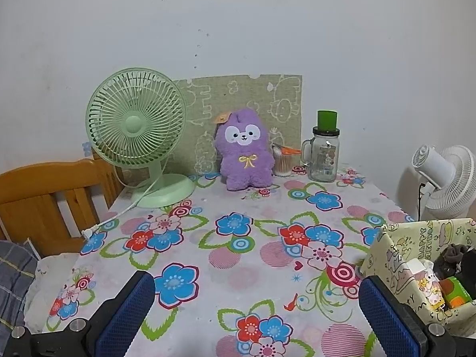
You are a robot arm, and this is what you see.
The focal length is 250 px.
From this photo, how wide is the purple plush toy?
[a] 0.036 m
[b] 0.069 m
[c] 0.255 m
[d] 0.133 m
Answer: [d] 0.133 m
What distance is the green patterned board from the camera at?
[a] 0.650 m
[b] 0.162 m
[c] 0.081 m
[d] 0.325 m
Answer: [a] 0.650 m
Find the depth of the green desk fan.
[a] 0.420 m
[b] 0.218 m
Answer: [a] 0.420 m
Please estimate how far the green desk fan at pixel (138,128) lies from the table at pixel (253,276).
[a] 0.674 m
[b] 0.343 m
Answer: [b] 0.343 m
